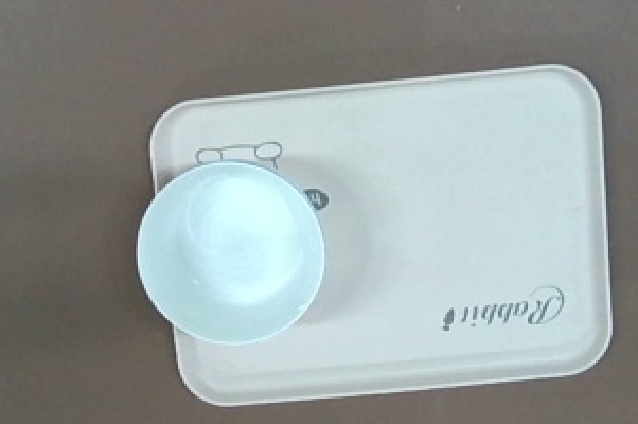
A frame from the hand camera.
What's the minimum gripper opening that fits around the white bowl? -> about 11.8 cm
